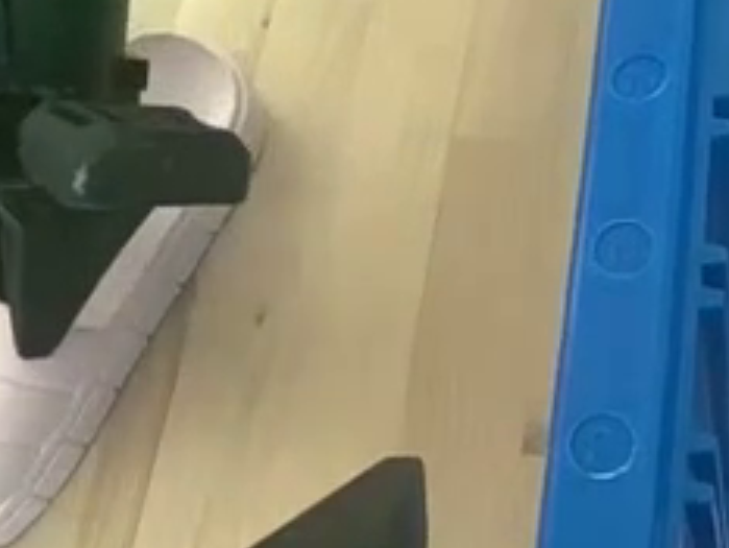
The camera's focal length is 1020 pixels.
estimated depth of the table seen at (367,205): 16.7 inches
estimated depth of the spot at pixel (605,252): 6.1 inches
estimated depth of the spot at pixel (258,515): 15.1 inches
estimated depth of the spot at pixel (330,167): 17.2 inches
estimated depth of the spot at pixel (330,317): 16.1 inches
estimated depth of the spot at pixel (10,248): 14.0 inches
